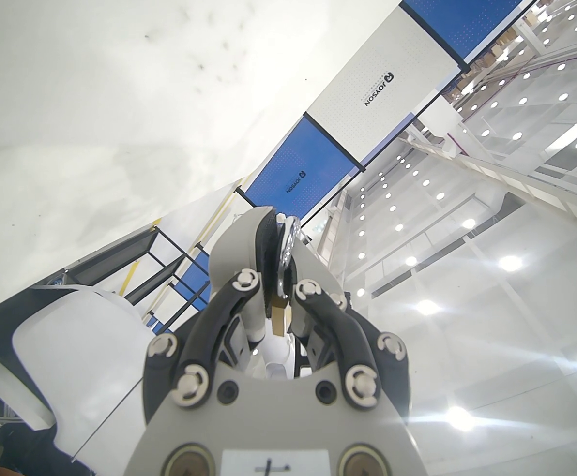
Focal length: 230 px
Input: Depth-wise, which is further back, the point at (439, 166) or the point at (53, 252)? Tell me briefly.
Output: The point at (439, 166) lies farther out.
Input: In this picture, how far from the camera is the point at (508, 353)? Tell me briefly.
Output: 20.3 ft.
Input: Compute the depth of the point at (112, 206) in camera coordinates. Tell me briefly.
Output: Depth: 0.7 ft.
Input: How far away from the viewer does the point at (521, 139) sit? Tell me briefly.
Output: It's 24.0 ft away.
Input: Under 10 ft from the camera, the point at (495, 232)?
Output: No
